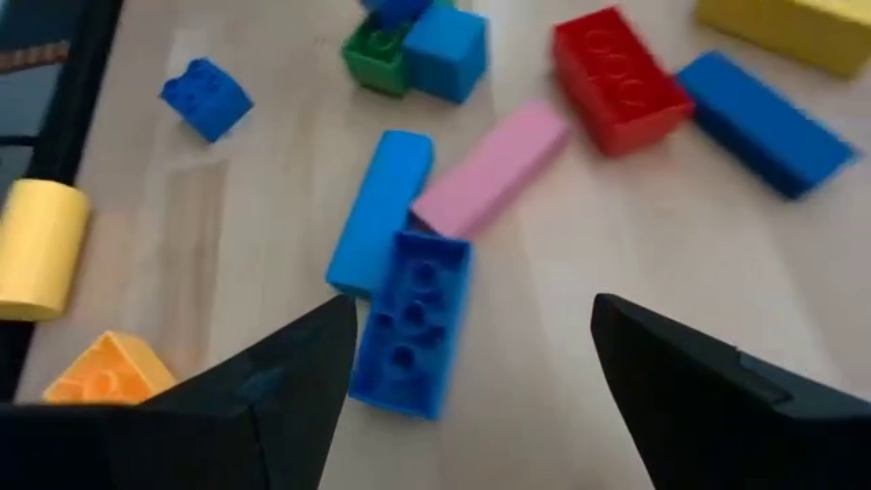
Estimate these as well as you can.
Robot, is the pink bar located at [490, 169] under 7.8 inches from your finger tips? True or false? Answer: True
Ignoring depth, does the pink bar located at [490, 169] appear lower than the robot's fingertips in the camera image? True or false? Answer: False
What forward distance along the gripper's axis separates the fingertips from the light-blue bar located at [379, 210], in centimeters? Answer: 8.3 centimeters
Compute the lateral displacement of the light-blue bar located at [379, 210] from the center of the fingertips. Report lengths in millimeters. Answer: Left: 33 millimeters
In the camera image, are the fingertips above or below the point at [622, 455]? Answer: Above
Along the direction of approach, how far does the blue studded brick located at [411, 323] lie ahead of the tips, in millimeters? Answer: 45 millimeters
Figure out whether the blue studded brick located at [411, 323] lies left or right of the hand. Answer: Left
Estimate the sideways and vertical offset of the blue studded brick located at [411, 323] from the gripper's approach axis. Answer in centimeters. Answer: Left: 1.8 centimeters, down: 2.8 centimeters
